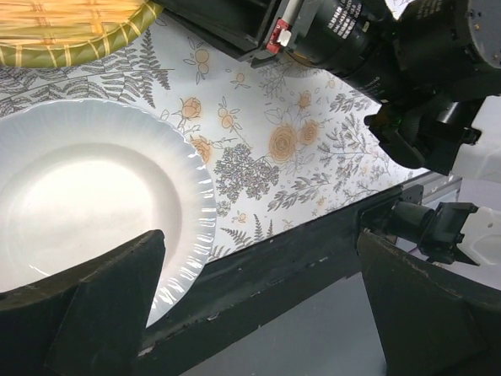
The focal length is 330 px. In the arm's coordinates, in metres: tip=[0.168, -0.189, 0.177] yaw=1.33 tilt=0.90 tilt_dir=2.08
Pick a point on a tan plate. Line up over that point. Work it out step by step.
Tan plate: at (49, 29)
Spot straight below the gripper: (132, 176)
Error right in the image ≈ -0.045 m
Error up in the image ≈ 0.094 m
Image right, in the arm's axes = (cos(yaw), sin(yaw)) = (cos(1.33), sin(1.33)) = (0.238, 0.971)
Image up, in the arm's axes = (-sin(yaw), cos(yaw)) = (-0.971, 0.238)
Move = error right × image right + error up × image up = -0.045 × (0.238, 0.971) + 0.094 × (-0.971, 0.238) = (-0.102, -0.021) m
Goal = tip + move = (0.168, -0.189) + (-0.102, -0.021) = (0.066, -0.210) m
Distance to move = √((-0.102)² + (-0.021)²) = 0.104 m
Lined up before moving (within 0.02 m)? 0.104 ≥ 0.02, so no
